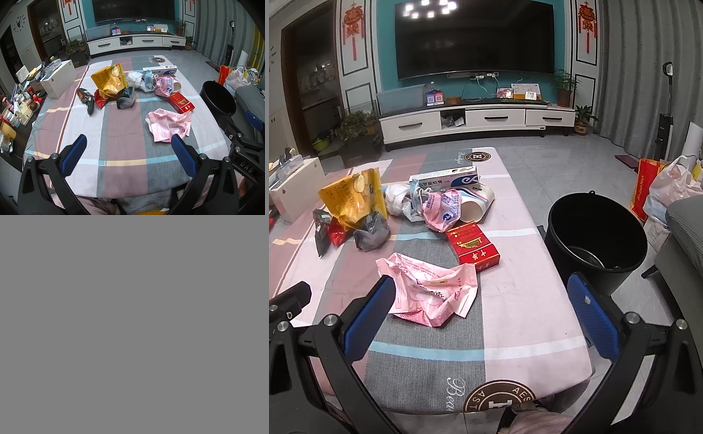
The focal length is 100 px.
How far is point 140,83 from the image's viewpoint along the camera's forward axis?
36.0 cm

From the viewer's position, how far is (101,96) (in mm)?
353

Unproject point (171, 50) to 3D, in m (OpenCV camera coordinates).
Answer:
(0.956, -1.245, 1.848)

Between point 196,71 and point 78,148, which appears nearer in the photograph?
point 78,148

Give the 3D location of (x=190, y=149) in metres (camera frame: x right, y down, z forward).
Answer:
(0.055, 0.038, 0.072)

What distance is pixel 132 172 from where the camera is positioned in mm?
209

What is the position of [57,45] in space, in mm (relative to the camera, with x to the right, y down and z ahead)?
(-2392, -2062, 2310)

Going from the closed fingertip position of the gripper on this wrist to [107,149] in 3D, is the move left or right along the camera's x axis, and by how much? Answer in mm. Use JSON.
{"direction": "left", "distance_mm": 57}

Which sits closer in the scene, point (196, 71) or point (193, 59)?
point (196, 71)

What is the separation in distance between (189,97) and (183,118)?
14.1 centimetres

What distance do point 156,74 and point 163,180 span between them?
0.354m

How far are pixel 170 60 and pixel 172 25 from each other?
1.082 m

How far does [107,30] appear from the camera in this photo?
146.9cm

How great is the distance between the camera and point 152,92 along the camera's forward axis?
1.248ft

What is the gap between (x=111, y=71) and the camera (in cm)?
33.1

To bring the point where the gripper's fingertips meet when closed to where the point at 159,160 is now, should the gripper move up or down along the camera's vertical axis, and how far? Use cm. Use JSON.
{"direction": "down", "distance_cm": 10.1}

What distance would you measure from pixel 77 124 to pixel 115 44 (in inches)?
70.79

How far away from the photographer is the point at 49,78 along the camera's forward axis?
33.3 cm

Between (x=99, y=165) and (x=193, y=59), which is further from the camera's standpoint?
(x=193, y=59)

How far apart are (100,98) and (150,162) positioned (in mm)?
261

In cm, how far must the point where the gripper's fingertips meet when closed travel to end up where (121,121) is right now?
18.0

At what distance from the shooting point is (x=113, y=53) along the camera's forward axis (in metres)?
1.804

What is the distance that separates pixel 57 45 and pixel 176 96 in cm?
384.5

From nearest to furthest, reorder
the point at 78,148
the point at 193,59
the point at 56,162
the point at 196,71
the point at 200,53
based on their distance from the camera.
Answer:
the point at 56,162 → the point at 78,148 → the point at 196,71 → the point at 193,59 → the point at 200,53

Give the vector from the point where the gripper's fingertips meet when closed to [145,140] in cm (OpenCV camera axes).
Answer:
(4.6, 5.8, 13.1)

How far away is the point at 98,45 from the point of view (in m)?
1.594

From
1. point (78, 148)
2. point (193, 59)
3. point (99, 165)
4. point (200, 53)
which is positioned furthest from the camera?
point (200, 53)
